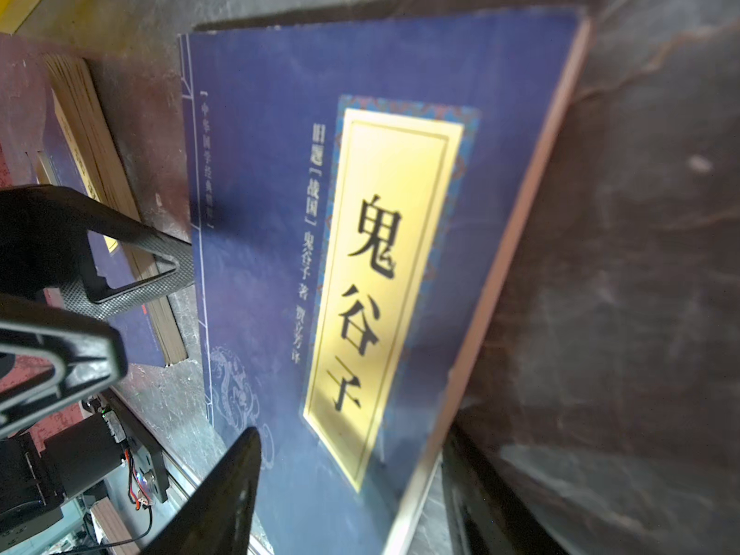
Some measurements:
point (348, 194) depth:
8 centimeters.
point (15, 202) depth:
12 centimeters.
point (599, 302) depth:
7 centimeters.
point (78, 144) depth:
17 centimeters.
